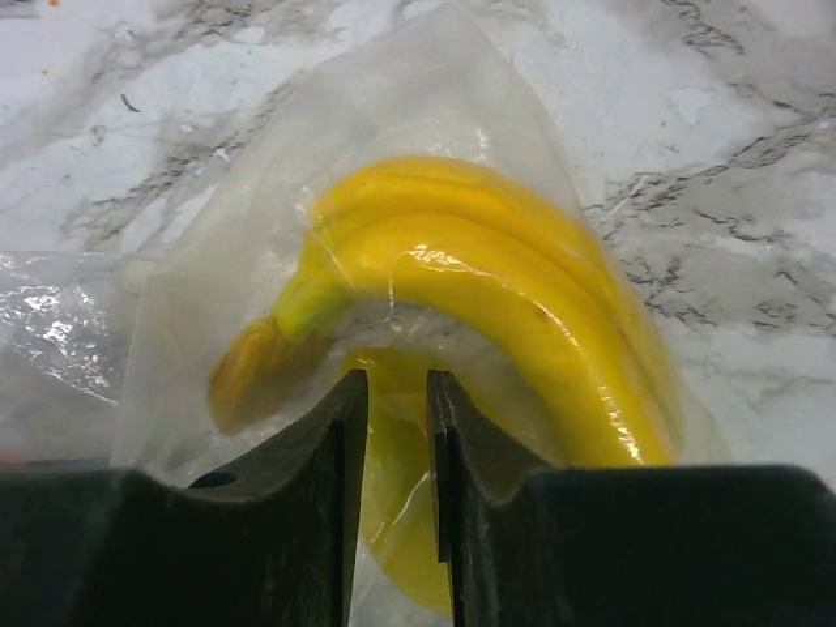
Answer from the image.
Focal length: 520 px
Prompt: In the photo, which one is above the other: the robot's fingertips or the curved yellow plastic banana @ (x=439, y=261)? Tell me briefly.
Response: In the photo, the curved yellow plastic banana @ (x=439, y=261) is above the robot's fingertips.

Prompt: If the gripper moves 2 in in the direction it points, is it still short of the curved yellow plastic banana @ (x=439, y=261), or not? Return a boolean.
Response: false

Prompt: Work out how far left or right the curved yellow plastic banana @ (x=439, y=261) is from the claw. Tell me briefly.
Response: Looks like 0.5 in to the right.

